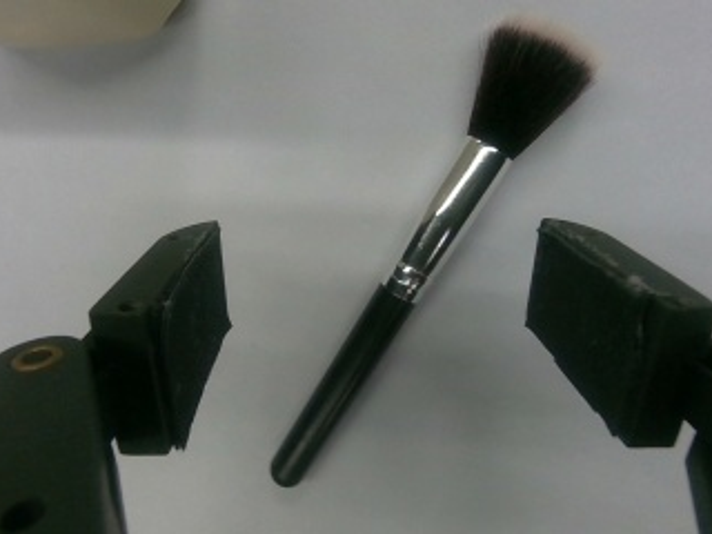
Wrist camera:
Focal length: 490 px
[request] Tell me the distance from the viewpoint to the makeup brush @ <397, 294>. No need to be exact.
[reply] Approx. 0.13m.
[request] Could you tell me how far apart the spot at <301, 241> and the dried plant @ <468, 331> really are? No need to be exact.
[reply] Not in view.
